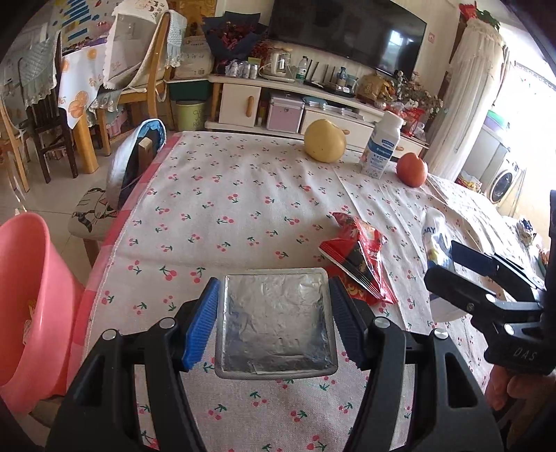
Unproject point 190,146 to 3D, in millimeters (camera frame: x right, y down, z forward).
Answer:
(-153, -147, 347)

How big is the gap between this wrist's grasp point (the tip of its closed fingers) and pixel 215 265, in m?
0.083

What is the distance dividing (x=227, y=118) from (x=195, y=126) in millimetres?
255

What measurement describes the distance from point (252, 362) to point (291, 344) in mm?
22

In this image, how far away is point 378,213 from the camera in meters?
0.302

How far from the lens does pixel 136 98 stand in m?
0.873

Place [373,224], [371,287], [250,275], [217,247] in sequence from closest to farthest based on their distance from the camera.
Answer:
[250,275] → [371,287] → [217,247] → [373,224]

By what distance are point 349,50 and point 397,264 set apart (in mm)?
1662

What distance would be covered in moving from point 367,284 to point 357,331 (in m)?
0.117

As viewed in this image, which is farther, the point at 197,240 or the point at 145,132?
the point at 145,132

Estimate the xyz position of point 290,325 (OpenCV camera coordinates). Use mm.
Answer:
(8, 50, 101)

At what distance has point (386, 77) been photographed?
1.243 meters

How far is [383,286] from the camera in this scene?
0.187 m

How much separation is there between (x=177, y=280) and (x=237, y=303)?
0.093 meters

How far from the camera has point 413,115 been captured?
4.137 feet

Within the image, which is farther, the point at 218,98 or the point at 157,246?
the point at 218,98

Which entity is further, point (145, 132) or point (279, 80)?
point (279, 80)

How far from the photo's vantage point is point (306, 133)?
36.0cm

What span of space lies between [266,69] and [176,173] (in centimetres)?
124.7

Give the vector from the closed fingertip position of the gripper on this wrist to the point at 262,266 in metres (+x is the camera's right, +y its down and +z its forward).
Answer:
(-0.011, 0.003, 0.071)

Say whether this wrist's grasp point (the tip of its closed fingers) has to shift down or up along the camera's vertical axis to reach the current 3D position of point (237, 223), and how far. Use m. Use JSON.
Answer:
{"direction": "up", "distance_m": 0.039}

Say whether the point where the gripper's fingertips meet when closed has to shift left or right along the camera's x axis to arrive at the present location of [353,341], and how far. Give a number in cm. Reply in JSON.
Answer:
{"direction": "right", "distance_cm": 3.1}

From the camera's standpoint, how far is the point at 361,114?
1300 millimetres

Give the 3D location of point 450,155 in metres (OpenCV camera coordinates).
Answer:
(1.513, -0.616, 1.281)

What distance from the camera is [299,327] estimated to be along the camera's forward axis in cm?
10.0

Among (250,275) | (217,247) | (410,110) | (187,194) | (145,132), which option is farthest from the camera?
(410,110)

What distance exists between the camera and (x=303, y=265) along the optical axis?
20.9cm
